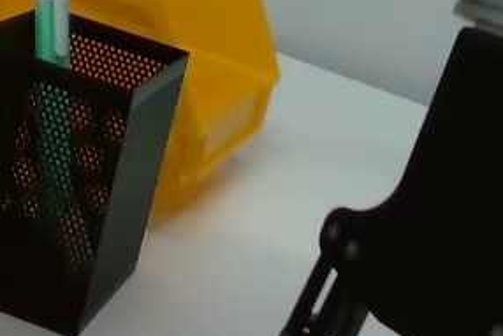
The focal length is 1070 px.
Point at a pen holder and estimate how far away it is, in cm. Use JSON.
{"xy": [55, 146], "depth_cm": 41.9}
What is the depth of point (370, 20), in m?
0.945
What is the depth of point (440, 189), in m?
0.305
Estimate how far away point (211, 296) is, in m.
0.500
